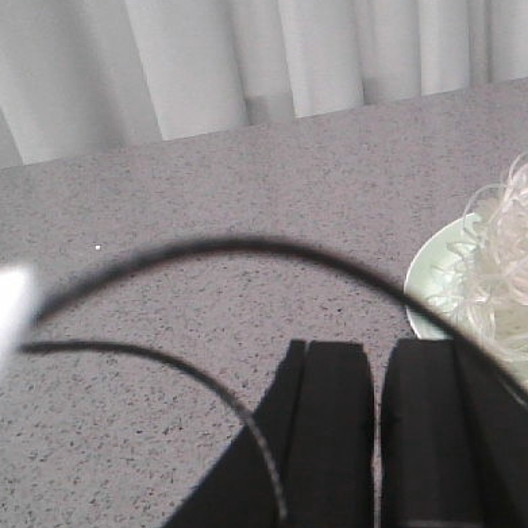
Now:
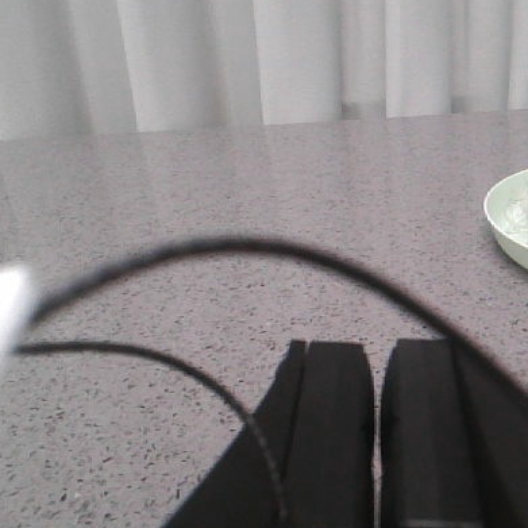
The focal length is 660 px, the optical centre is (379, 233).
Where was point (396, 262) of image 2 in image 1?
hidden
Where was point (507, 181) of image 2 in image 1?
[426, 248]
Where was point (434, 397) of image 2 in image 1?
on the gripper
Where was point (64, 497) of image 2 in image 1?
out of view
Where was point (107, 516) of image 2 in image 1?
out of view
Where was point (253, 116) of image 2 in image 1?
[149, 125]
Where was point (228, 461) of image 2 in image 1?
on the gripper
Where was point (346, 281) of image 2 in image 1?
hidden
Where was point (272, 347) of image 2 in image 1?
out of view
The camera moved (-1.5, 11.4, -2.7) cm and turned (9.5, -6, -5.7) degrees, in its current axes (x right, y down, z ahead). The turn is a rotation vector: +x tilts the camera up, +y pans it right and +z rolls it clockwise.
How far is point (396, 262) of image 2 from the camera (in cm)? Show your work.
In image 1: hidden, so can't triangulate
Depth by eye ≈ 36.7 cm
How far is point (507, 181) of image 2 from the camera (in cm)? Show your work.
In image 1: (426, 248)
Lens distortion: small
Corrected for the turn = (426, 248) rotated by (-9.5, 6, 5.7) degrees = (490, 368)
Parallax in y = 368 - 181 = 187 px
Pixels from centre = 368 - 233 = 135 px
Depth = (focal length × move down - pixels from centre × move ahead) / parallax = (660 × 11.4 - 135 × (-2.7)) / 187 = (7524 - (-364.5)) / 187 = 7888.5 / 187 = 42.2 cm
